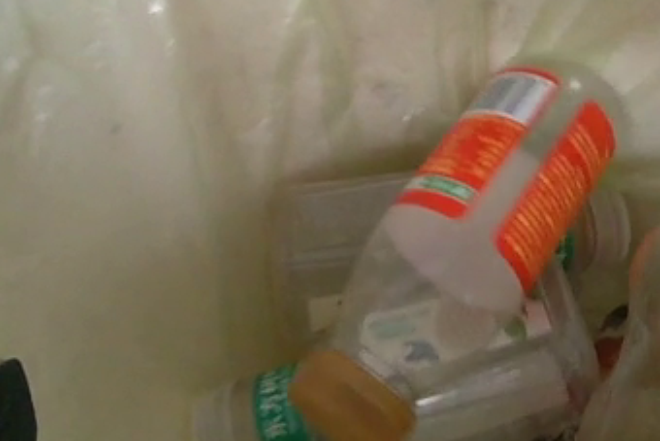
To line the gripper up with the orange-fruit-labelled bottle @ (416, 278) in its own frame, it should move 12 millimetres right and 91 millimetres down.
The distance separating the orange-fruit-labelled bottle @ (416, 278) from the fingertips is 167 millimetres.
